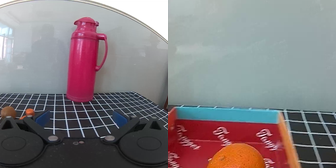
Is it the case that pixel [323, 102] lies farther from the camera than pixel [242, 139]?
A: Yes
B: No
A: Yes
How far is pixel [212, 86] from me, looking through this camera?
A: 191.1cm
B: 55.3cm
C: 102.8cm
B: 55.3cm
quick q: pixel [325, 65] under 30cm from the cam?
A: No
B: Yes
A: No
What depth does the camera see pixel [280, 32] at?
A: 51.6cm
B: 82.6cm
A: 51.6cm
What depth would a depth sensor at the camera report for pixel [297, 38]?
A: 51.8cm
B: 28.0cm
A: 51.8cm
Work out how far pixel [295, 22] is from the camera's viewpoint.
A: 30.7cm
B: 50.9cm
B: 50.9cm
